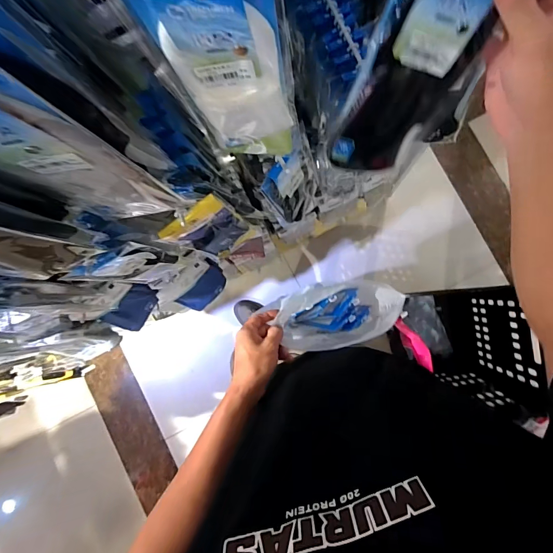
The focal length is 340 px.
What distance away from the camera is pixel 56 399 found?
6.263 feet

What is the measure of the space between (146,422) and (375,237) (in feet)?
4.607

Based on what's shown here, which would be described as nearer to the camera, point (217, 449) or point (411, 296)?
point (217, 449)

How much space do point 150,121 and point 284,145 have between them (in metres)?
0.195

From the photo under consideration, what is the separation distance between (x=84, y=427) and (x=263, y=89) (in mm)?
1904

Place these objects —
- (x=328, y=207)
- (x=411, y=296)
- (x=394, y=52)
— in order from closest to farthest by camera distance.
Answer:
(x=394, y=52) → (x=328, y=207) → (x=411, y=296)

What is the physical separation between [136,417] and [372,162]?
177.6 centimetres

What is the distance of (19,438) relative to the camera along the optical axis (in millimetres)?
1901

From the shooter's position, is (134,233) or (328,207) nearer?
(134,233)

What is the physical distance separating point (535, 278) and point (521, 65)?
0.654 ft

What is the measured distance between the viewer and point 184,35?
22.9cm

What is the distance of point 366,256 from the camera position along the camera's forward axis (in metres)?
1.565

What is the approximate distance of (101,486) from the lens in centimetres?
182.3

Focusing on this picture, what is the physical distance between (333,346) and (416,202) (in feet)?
3.712

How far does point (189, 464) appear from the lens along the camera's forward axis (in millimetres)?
446

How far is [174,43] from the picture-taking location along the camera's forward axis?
238mm

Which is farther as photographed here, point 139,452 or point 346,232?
point 139,452

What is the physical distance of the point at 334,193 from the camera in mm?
902

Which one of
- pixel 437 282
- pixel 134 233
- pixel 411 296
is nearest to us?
pixel 134 233

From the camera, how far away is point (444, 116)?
1.919ft

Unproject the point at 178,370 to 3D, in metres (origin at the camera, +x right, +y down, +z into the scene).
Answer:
(-0.479, 0.468, 1.830)

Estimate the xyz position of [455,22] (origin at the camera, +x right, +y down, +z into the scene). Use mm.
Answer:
(138, -196, 237)

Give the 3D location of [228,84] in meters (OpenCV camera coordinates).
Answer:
(-0.038, -0.158, 0.277)
